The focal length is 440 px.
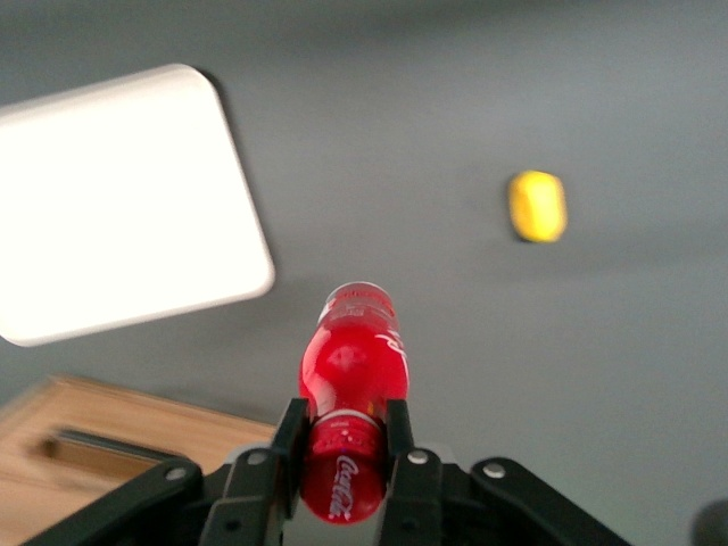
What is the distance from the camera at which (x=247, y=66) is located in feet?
1.52

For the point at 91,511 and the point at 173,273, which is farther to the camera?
the point at 173,273

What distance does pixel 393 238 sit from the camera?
1.727 feet

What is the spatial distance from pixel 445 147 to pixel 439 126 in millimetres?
23

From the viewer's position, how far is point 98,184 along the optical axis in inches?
19.83

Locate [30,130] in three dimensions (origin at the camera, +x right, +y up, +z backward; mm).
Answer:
(-378, 160, -484)

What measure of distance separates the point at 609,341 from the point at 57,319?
0.72m

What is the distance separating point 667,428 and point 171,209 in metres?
0.73

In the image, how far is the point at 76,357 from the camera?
23.01 inches

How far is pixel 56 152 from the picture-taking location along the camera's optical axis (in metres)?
0.49

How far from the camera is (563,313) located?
0.56 meters

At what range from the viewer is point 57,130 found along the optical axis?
0.48 meters

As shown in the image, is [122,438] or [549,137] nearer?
[549,137]

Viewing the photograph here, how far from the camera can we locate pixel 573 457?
0.64 meters

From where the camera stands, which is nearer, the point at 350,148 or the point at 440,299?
the point at 350,148

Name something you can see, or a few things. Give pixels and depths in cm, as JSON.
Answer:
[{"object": "bottle", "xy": [350, 375], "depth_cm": 17.0}, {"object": "cabinet", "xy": [68, 449], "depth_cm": 48.9}]

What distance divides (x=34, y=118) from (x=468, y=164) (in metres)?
0.48

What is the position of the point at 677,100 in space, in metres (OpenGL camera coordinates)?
(0.336, 0.189, -0.474)
